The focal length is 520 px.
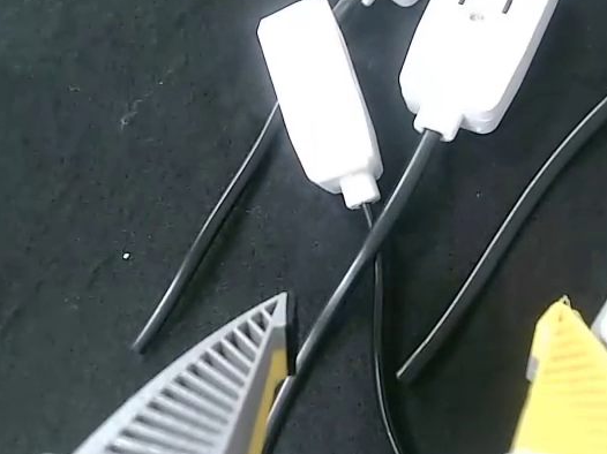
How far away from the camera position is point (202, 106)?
18.7 cm

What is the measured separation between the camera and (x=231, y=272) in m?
0.169

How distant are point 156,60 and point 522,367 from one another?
16.2 centimetres

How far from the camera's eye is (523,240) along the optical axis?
0.467 feet

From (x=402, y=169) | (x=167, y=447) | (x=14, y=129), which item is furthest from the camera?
(x=14, y=129)

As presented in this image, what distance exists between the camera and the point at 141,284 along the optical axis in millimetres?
179

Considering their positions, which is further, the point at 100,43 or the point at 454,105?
the point at 100,43

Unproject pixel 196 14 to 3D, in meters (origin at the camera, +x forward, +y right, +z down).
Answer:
(0.197, -0.040, -0.079)

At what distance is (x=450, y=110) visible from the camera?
140 millimetres

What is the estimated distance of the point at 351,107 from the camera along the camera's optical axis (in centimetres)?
14.0

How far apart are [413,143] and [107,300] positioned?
4.51 inches

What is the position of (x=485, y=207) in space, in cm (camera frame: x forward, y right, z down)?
(14.7, 5.1, -0.5)

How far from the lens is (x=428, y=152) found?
0.469 feet

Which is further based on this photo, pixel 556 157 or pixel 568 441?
pixel 556 157

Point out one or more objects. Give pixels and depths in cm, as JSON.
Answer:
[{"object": "slotted socket", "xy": [486, 37], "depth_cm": 13.8}, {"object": "plain-sided socket", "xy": [319, 99], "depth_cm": 14.1}]

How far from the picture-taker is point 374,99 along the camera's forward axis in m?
0.166

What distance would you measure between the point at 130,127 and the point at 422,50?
11.0cm

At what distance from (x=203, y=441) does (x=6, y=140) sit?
0.586 ft
